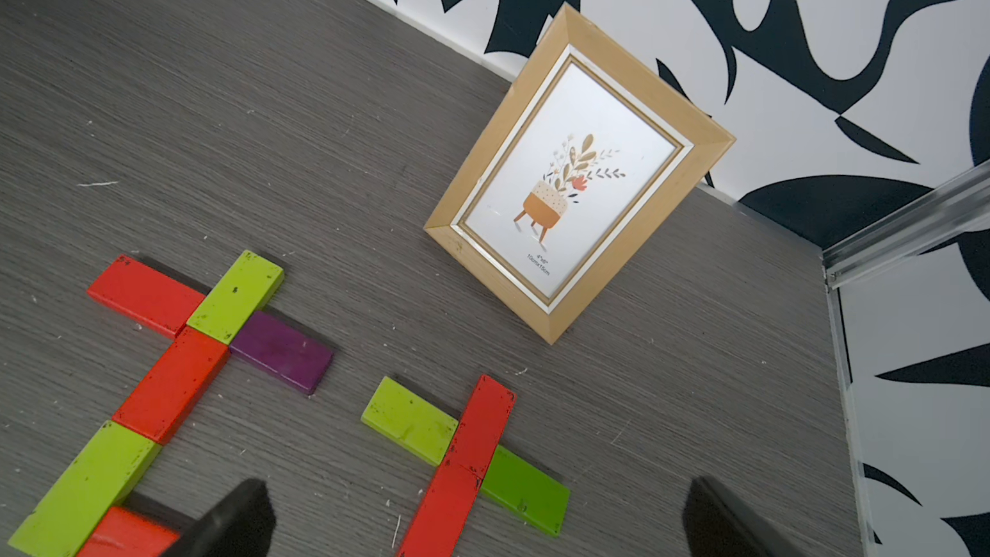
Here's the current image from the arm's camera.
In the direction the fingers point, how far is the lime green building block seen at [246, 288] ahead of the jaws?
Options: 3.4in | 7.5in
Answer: 7.5in
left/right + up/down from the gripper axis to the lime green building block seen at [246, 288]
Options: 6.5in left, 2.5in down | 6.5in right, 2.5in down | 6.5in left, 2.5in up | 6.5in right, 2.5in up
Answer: 6.5in left, 2.5in down
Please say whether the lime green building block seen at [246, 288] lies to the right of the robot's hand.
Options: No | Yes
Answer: No
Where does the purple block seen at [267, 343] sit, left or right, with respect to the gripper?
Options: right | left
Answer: left
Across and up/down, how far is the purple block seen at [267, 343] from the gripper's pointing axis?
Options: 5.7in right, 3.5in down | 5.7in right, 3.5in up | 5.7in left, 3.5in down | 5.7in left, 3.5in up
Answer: 5.7in left, 3.5in down
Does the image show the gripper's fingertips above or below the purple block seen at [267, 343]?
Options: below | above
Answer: below
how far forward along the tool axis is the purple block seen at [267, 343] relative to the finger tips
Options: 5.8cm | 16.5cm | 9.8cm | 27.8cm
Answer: 16.5cm
